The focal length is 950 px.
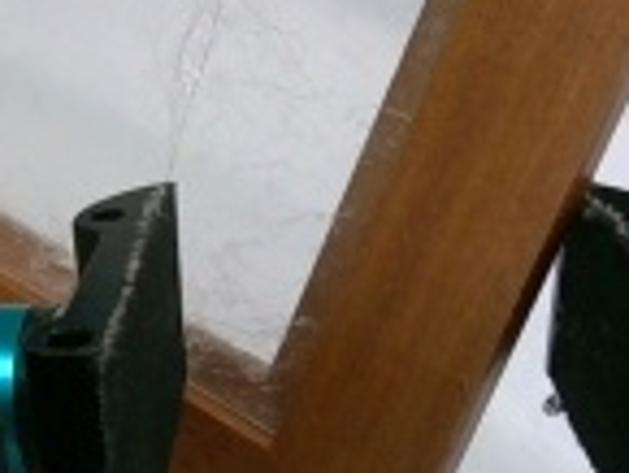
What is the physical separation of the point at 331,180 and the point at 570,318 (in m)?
0.029

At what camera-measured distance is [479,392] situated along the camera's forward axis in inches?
3.52

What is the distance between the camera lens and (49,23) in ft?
0.393

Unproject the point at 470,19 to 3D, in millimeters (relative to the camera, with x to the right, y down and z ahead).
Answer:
(14, -20, 89)

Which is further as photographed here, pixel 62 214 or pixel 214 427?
pixel 62 214

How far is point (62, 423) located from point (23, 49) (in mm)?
64

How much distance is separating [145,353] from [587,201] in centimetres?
4.5

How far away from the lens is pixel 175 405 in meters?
0.096

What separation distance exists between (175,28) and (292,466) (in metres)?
0.051

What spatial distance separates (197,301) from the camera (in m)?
0.104

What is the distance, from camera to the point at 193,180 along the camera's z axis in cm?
10.6

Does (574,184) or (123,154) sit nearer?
(574,184)

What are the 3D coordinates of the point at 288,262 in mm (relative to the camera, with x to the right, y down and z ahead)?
(-3, 3, 98)

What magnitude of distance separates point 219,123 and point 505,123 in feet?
0.107

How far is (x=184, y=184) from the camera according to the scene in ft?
0.350

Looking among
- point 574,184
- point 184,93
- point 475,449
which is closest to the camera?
point 574,184

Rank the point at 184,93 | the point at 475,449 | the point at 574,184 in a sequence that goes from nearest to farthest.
the point at 574,184, the point at 184,93, the point at 475,449

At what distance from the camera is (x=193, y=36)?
0.352 ft

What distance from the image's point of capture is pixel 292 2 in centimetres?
10.1

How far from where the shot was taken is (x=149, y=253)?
0.090 meters

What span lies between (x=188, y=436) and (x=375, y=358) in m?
0.022

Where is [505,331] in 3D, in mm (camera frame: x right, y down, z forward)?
(18, 9, 88)
